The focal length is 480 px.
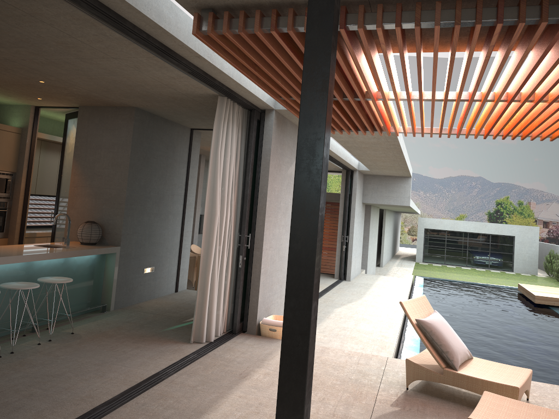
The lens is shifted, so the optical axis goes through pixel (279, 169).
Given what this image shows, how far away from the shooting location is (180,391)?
4202 mm

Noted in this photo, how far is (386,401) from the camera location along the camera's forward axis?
4347 millimetres

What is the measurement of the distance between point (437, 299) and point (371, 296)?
5.95 ft

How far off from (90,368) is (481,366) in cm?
377

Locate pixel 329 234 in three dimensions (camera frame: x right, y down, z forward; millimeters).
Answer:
(1947, 2547, 18807)

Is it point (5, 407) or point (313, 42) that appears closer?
point (313, 42)

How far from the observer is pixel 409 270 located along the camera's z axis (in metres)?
24.1

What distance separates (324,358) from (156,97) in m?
3.86

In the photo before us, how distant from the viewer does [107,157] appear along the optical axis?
7163mm

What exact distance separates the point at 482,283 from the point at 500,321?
655 centimetres

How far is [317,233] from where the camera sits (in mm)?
2067

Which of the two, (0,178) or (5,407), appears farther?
(0,178)

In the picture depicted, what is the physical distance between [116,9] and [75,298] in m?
4.36

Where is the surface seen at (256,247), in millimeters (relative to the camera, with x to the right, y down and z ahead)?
(-298, 1039, 6347)

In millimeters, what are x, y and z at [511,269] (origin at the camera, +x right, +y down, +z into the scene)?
(13685, 5907, 28423)

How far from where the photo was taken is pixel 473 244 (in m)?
29.2

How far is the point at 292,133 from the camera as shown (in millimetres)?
7391

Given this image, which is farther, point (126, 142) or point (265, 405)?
point (126, 142)

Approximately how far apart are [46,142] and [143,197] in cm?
244

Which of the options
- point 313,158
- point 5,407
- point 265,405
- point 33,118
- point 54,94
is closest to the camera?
point 313,158

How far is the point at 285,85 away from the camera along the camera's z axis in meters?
4.52

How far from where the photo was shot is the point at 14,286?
5026 mm

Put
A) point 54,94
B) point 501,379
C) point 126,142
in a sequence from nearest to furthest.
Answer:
point 501,379, point 54,94, point 126,142
